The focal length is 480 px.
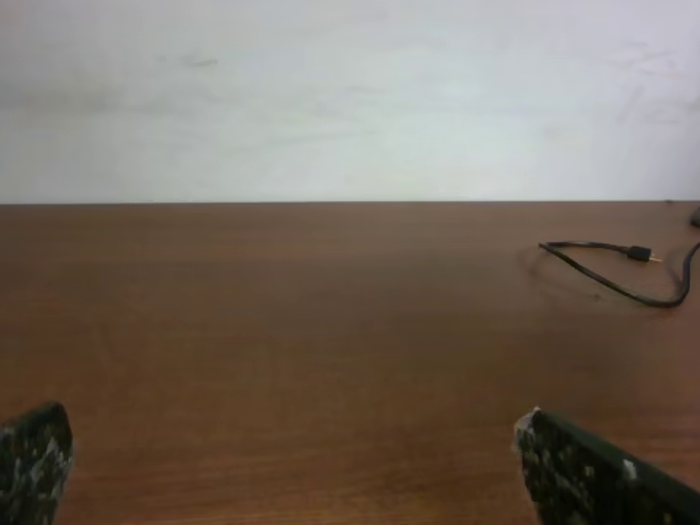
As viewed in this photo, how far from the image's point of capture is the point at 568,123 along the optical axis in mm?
643

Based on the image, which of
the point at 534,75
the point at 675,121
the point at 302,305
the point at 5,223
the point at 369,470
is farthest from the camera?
the point at 675,121

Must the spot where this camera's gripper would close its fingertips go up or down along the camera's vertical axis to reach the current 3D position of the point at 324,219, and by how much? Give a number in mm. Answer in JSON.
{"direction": "up", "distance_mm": 86}

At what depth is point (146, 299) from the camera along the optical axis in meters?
0.41

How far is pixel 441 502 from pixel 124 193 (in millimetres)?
507

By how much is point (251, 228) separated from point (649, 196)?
0.58m

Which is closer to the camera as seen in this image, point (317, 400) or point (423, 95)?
point (317, 400)

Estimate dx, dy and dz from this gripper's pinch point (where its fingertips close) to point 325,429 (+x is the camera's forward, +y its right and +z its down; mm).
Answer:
(209, -6, 74)

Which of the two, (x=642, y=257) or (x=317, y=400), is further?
(x=642, y=257)

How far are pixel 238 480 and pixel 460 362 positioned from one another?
7.48 inches

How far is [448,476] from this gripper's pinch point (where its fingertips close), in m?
0.22

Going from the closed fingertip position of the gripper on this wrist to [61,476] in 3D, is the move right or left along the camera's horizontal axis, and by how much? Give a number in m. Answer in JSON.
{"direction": "left", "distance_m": 0.046}

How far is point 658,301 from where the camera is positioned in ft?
1.58

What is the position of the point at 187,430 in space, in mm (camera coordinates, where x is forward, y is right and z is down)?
(291, -103, 107)

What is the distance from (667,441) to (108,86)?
1.989 ft

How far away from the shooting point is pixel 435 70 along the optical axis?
1.896 ft

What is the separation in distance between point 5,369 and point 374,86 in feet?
1.56

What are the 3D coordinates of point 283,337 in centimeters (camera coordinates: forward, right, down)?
(38.0, -5.4, 6.1)

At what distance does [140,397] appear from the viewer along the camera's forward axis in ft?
1.02

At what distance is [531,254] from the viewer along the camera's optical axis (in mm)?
546

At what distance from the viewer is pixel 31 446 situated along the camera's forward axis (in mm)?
75

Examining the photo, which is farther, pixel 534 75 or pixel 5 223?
pixel 534 75

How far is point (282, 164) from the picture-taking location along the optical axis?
23.54 inches

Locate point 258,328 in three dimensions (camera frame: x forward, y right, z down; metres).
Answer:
(0.387, -0.076, 0.055)

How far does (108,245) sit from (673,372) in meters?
0.53

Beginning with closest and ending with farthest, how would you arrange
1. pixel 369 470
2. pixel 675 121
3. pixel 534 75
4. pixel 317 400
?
pixel 369 470 → pixel 317 400 → pixel 534 75 → pixel 675 121

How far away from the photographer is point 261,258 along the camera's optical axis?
0.49 metres
